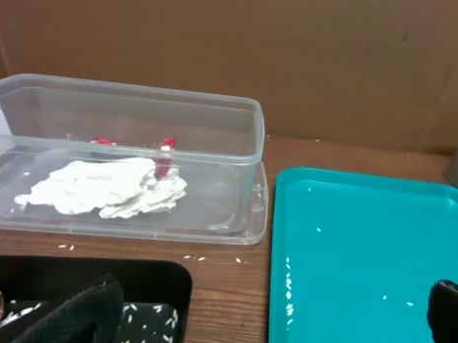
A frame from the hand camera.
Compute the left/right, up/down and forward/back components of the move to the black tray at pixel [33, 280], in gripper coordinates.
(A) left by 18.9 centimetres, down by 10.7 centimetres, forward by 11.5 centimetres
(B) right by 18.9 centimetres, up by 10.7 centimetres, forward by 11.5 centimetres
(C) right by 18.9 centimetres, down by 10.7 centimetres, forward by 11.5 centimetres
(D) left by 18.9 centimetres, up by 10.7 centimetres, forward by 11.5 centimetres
(A)
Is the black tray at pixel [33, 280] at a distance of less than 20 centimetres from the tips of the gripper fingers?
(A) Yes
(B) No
(B)
